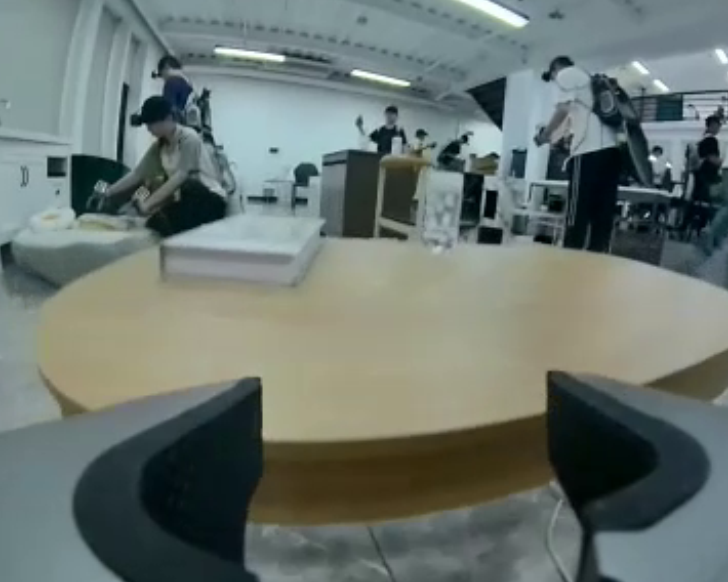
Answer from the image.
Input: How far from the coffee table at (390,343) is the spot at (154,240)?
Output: Roughly 190.0 centimeters in a straight line.
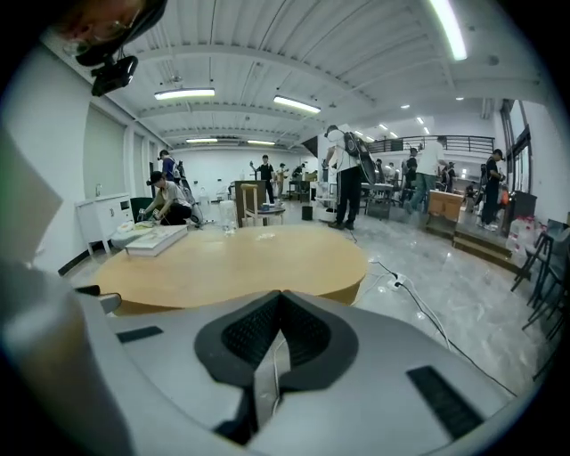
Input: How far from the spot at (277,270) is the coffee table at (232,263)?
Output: Roughly 13.7 centimeters in a straight line.
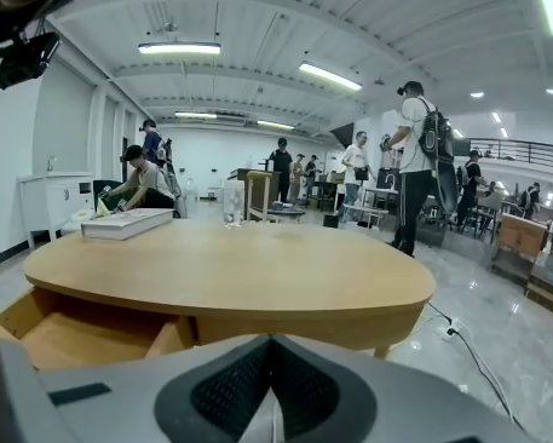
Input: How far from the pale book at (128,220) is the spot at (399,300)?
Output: Roughly 61.9 centimeters in a straight line.
